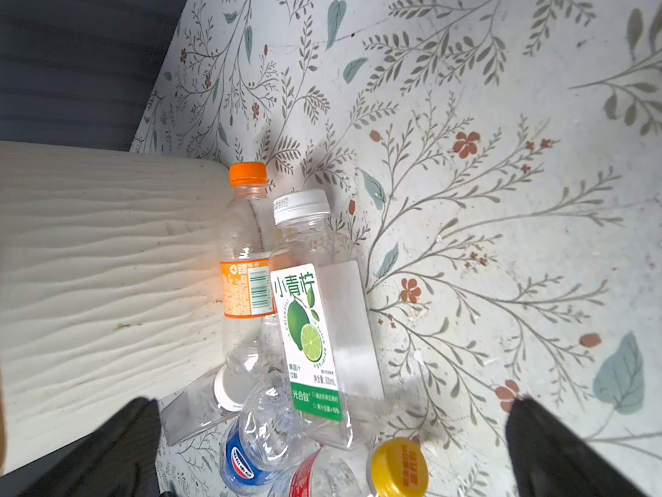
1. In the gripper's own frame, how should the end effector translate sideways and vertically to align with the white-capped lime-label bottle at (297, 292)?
left: 2.2 cm, down: 6.7 cm
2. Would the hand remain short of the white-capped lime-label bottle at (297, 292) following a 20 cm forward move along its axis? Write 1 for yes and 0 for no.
0
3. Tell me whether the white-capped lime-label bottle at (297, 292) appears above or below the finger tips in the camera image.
above
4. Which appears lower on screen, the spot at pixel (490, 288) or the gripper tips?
the gripper tips
